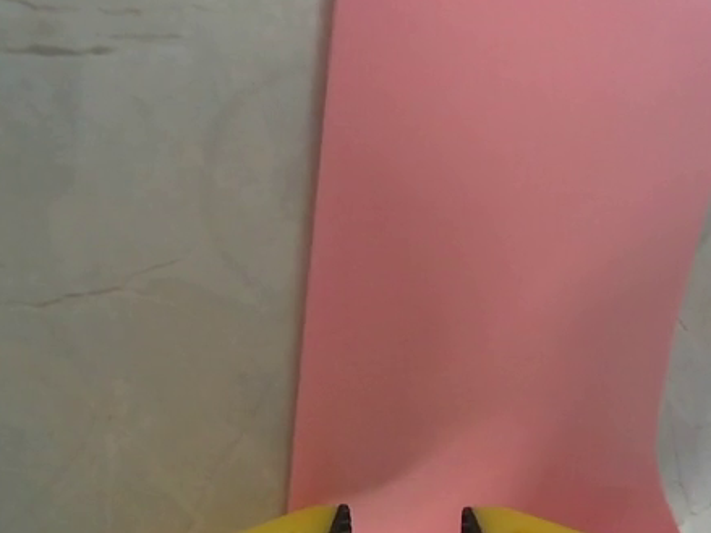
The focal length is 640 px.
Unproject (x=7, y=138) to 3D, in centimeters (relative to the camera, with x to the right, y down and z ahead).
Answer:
(-3.7, -1.3, 7.1)

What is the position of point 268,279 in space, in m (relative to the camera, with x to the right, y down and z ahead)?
(-0.012, 0.002, 0.089)

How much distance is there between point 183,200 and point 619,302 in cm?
9.3

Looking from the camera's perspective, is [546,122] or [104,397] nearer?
[104,397]

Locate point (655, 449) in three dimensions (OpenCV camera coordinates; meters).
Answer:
(0.074, 0.045, 0.149)

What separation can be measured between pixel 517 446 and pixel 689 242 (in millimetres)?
63

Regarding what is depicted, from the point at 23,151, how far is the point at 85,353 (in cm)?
2.4

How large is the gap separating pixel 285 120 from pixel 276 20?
0.041 feet

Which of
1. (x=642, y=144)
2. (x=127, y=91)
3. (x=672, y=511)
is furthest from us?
(x=672, y=511)

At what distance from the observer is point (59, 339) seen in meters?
0.077

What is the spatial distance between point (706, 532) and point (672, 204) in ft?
0.341

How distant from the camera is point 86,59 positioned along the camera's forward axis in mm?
73

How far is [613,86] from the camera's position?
0.386 ft

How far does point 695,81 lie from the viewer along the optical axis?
0.131m

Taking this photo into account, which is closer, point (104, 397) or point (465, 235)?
point (104, 397)

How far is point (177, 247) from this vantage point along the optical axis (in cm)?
8.2

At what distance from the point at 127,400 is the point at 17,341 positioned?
15mm

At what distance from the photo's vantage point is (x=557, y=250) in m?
0.118

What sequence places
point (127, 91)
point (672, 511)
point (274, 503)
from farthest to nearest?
point (672, 511) → point (274, 503) → point (127, 91)

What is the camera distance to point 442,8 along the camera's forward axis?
95 millimetres

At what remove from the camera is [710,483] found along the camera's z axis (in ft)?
0.551

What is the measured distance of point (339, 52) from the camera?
0.088 meters

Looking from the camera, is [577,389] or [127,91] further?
[577,389]
